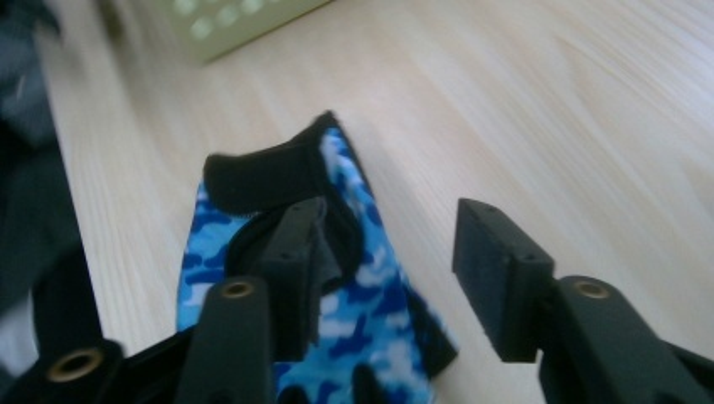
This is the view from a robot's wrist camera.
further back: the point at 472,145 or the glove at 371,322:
point at 472,145
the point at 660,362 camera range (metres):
0.05
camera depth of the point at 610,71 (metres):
0.18
